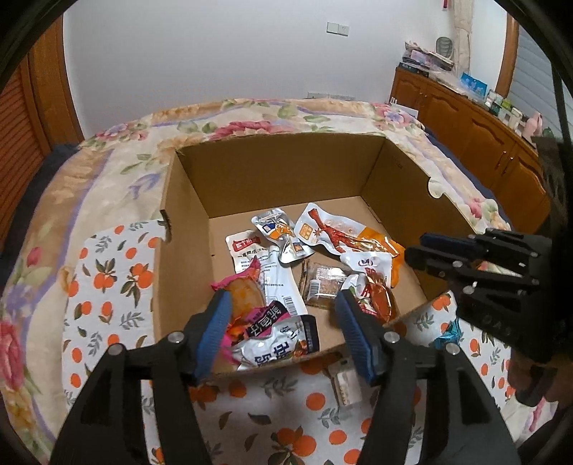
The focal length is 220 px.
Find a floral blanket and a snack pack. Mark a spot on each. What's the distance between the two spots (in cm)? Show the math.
Floral blanket: pixel (110, 184), depth ≈ 38.7 cm
Snack pack: pixel (273, 223), depth ≈ 28.5 cm
Offset in the image plane ≈ 40.9 cm
Depth offset = 38.7 - 28.5 = 10.2 cm
Straight-line distance = √(offset in the image plane² + depth offset²) = √(40.9² + 10.2²) = 42.2 cm
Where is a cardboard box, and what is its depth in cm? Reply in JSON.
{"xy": [361, 178], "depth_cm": 34.8}
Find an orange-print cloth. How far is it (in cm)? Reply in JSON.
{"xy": [283, 415], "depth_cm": 16.8}
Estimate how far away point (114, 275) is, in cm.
24.4
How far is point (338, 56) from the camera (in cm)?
117.9
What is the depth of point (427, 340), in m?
0.221
